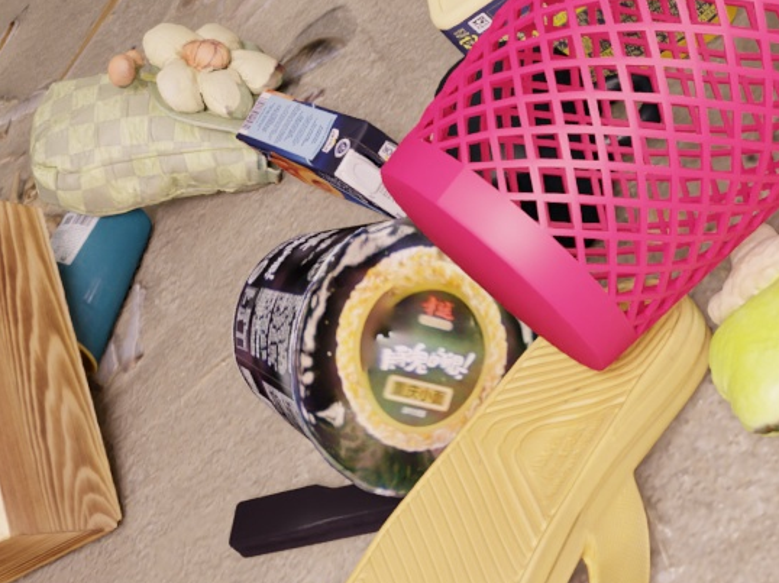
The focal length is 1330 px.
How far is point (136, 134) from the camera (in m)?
0.86
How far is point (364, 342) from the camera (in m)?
0.61
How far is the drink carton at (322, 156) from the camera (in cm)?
83.1
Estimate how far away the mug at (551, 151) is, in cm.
68.7
